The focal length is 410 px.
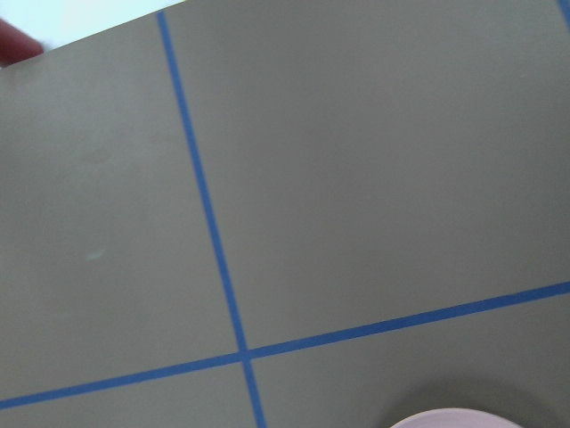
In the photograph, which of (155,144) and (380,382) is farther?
(155,144)

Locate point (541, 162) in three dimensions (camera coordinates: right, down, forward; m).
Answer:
(0.243, -0.050, 0.390)

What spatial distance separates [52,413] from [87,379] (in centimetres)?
6.0

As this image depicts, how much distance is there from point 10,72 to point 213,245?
34.2cm

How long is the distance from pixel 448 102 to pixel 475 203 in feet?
0.337

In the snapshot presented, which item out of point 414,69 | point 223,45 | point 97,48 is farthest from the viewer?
point 97,48

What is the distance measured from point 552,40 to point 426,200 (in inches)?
7.63

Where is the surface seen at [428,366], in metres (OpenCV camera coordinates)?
(0.138, 0.145, 0.396)

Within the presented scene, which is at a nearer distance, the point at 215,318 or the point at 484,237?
the point at 484,237

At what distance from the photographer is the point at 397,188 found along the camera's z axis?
41.3 centimetres

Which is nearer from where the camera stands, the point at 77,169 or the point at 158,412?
the point at 158,412

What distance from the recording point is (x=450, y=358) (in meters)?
0.393

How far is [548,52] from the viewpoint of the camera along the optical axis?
1.295 feet

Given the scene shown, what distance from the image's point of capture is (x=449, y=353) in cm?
39.4

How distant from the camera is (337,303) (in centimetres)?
41.7

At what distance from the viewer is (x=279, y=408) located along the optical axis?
420mm

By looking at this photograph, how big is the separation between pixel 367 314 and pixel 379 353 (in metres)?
0.039

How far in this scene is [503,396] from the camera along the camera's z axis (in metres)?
0.382

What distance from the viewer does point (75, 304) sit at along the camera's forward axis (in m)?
0.470

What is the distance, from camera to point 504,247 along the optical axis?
1.283 feet

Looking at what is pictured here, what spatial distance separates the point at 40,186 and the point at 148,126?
15.2 centimetres

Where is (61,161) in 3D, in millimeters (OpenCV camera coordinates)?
(-262, -63, 485)

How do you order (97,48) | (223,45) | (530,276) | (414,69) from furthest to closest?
1. (97,48)
2. (223,45)
3. (414,69)
4. (530,276)
